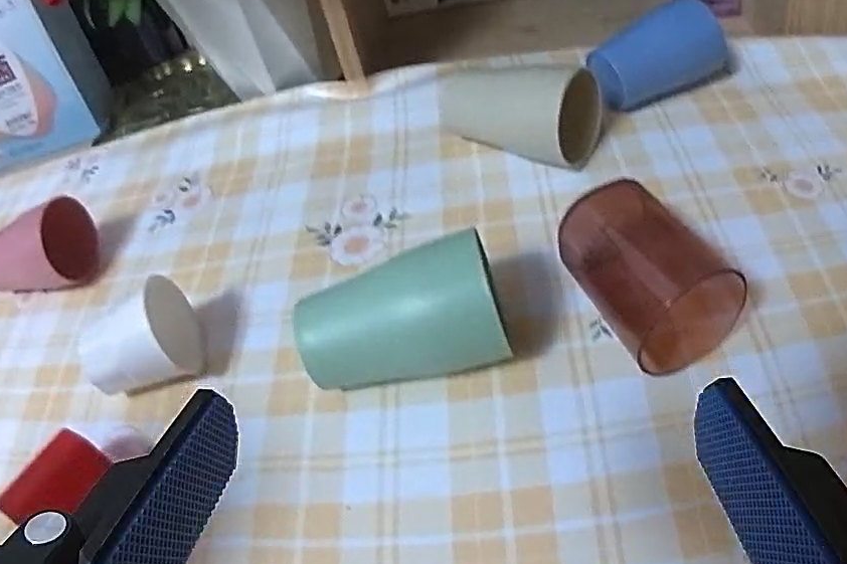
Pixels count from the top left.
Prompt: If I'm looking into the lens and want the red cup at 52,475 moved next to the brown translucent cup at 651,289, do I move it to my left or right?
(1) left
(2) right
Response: 1

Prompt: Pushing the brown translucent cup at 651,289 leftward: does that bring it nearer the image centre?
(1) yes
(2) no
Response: 1

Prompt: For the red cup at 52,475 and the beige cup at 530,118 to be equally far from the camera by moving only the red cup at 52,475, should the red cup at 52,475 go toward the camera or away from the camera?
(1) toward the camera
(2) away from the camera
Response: 2

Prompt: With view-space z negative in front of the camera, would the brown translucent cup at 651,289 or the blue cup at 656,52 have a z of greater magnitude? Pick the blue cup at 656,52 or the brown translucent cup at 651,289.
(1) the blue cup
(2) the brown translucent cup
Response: 1

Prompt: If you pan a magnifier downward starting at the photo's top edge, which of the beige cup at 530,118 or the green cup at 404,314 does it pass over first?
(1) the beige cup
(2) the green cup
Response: 1

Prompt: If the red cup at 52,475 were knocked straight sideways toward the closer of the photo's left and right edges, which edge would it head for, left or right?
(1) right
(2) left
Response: 2

